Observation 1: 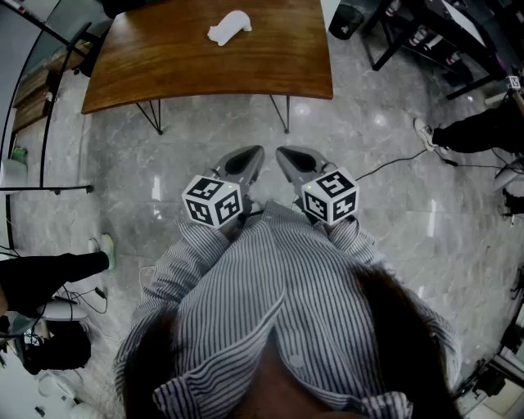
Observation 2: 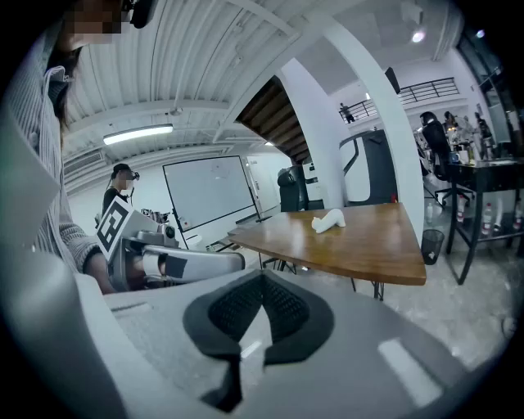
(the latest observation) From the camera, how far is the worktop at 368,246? Approx. 32 cm
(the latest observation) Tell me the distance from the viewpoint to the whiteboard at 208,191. Approx. 137 cm
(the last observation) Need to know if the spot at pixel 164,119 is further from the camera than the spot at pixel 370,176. Yep
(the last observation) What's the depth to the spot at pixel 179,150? Approx. 262 cm
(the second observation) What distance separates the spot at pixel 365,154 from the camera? Approx. 114 cm
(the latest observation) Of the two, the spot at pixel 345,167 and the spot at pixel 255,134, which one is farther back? The spot at pixel 255,134
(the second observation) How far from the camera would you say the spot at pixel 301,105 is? Approx. 131 cm
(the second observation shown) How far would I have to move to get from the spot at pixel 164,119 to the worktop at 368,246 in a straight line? Approx. 319 cm
